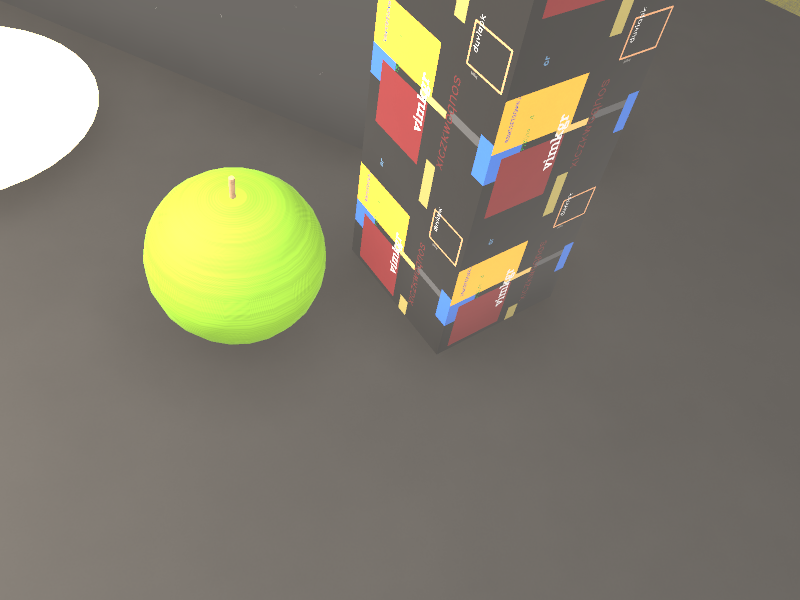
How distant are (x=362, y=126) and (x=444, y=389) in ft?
0.543

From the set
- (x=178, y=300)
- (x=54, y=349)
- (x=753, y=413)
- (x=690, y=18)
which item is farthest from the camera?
(x=690, y=18)

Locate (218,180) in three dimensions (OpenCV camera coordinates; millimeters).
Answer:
(-74, -49, 316)

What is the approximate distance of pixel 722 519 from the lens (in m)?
0.325

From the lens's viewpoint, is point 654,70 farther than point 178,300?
Yes

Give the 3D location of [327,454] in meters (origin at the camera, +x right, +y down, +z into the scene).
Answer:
(-0.030, 0.064, 0.322)

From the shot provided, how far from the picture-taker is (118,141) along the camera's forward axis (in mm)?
424

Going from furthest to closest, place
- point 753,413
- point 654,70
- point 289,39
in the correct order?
1. point 654,70
2. point 289,39
3. point 753,413

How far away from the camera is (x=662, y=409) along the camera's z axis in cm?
35.6

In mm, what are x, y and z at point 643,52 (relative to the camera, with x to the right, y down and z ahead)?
(87, -88, 275)

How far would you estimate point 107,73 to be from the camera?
45.9 cm

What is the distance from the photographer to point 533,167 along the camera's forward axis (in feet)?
0.944

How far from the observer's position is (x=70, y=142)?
398 millimetres

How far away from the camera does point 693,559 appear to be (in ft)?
1.025

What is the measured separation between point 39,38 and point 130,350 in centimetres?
22.3

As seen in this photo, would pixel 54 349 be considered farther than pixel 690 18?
No

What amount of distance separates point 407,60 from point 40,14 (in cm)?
31.5

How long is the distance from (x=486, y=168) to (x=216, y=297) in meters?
0.116

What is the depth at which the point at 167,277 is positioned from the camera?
0.306 metres

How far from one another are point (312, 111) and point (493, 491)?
0.783ft

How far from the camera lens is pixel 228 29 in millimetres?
425

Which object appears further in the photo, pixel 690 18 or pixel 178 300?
pixel 690 18

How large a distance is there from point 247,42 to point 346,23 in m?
0.068
